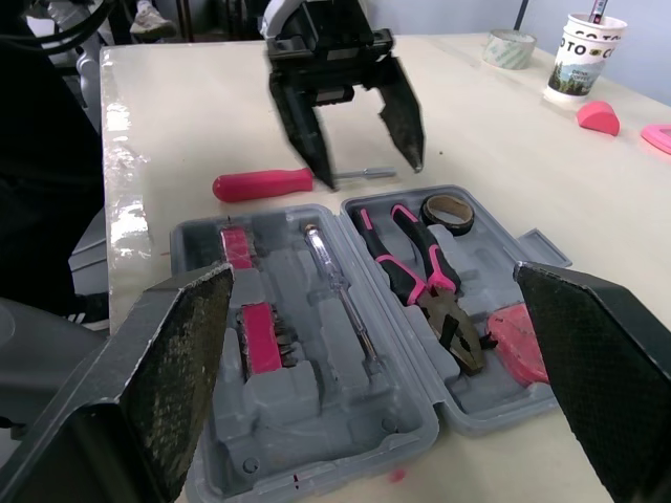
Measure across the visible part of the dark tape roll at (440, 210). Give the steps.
Real size ~ 4.2 cm
Opposite edges: (423, 203), (473, 223)
Size in pixels = sqrt((473 - 423)**2 + (223 - 203)**2) = 54 px
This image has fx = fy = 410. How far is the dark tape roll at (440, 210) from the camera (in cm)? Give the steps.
Distance from the camera = focal length * real size / size in pixels = 410 * 4.2 / 54 = 31.9 cm
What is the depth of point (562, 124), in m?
0.543
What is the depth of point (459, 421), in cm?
20.6
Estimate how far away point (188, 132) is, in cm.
44.8
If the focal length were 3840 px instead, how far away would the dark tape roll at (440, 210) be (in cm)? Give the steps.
Distance from the camera = focal length * real size / size in pixels = 3840 * 4.2 / 54 = 298.7 cm
